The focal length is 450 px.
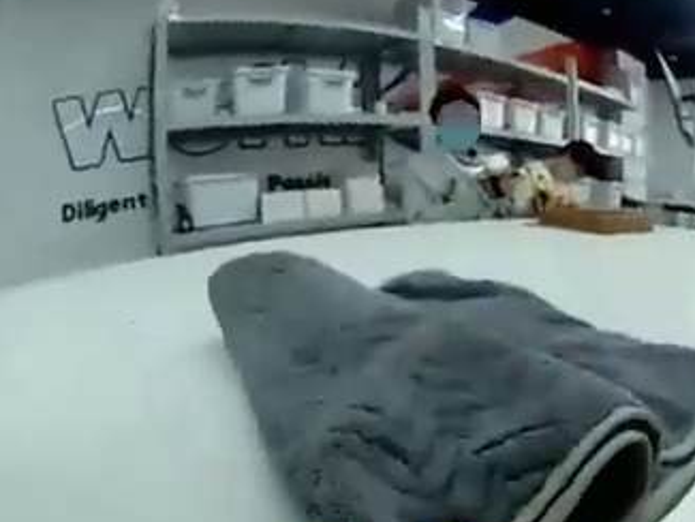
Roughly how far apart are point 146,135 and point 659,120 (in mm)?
5266

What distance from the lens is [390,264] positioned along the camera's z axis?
703mm

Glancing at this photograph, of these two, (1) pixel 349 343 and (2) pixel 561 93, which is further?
(2) pixel 561 93

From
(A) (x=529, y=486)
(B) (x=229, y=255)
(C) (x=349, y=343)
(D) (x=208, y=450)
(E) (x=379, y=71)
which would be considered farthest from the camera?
(E) (x=379, y=71)

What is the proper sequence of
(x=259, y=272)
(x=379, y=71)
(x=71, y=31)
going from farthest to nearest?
1. (x=379, y=71)
2. (x=71, y=31)
3. (x=259, y=272)

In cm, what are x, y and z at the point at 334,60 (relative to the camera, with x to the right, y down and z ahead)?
(-10.6, -136.6, 287.0)

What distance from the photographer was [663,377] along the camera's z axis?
8.45 inches

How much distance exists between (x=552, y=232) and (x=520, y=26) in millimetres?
3459

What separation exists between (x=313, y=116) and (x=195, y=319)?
77.54 inches

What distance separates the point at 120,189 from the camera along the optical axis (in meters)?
2.400

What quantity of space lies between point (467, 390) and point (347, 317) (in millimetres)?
107

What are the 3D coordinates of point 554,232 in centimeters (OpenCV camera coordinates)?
(55.9, -9.5, 114.4)

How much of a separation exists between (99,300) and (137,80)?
2.287 m

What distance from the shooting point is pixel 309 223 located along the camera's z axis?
2.507 m

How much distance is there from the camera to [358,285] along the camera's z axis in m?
0.326

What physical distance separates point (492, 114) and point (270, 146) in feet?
4.877

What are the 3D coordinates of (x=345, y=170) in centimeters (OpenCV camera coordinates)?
(-2.0, -62.3, 305.5)

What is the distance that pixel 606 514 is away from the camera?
0.394 ft

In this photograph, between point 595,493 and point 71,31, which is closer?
point 595,493

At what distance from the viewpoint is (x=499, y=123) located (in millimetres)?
2921

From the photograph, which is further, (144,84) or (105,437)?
(144,84)

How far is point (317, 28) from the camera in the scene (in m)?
2.305

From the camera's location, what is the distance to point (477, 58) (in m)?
2.786
